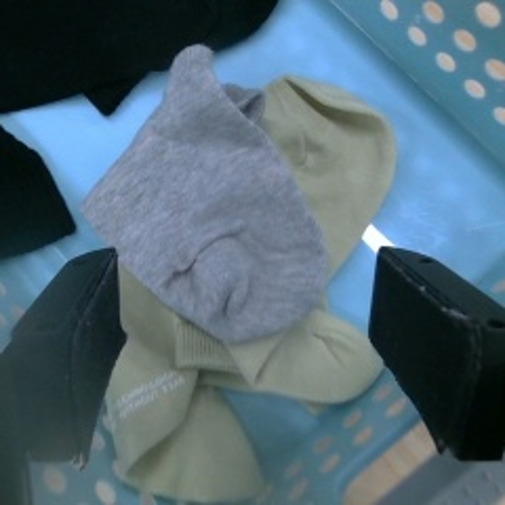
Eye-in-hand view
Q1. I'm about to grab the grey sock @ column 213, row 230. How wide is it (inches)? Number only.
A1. 2.8

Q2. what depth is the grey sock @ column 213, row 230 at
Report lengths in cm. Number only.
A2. 18.4

